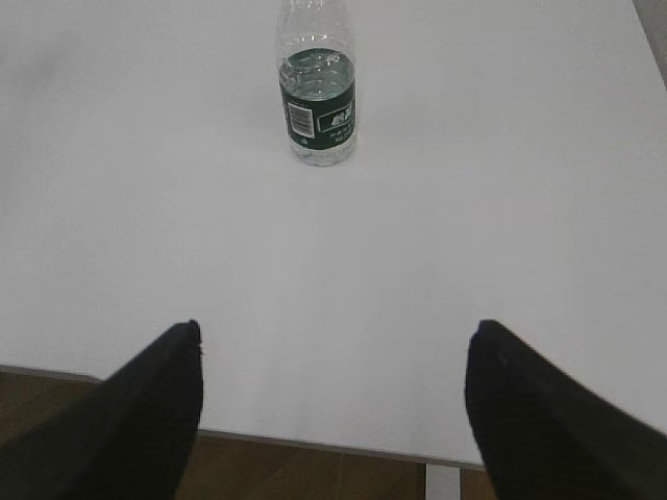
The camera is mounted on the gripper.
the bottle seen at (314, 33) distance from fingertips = 289 millimetres
